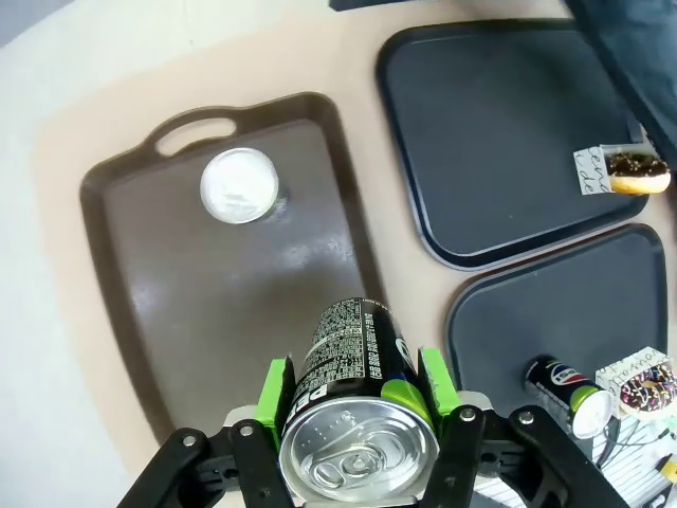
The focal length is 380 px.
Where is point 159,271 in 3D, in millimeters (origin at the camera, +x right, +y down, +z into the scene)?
(-189, 13, 375)

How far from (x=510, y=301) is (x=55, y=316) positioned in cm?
53.8

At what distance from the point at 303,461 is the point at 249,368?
0.296m

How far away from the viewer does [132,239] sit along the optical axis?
371 millimetres

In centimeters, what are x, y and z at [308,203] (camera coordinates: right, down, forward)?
(-3.0, -5.5, 37.3)

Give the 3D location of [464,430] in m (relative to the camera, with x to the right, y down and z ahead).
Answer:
(0.036, 0.049, 0.098)

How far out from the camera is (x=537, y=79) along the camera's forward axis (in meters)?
0.367

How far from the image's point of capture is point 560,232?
0.386 meters

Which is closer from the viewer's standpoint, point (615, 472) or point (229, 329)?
point (229, 329)

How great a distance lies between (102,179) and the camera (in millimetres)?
354

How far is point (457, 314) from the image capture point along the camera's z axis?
38.9cm

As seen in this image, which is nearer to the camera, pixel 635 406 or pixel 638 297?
pixel 635 406

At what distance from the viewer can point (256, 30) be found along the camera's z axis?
14.04 inches

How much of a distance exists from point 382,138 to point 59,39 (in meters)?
0.444

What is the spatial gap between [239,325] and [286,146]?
18.7 cm

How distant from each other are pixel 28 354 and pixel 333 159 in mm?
472

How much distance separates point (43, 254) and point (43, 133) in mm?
151

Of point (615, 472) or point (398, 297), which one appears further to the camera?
point (615, 472)

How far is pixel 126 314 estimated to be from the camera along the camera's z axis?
372mm

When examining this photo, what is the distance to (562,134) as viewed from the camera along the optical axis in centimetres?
37.4

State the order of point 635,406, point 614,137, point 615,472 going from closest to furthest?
point 635,406, point 614,137, point 615,472

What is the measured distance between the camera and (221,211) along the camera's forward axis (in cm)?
25.4

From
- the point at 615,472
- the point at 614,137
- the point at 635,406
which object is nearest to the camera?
the point at 635,406
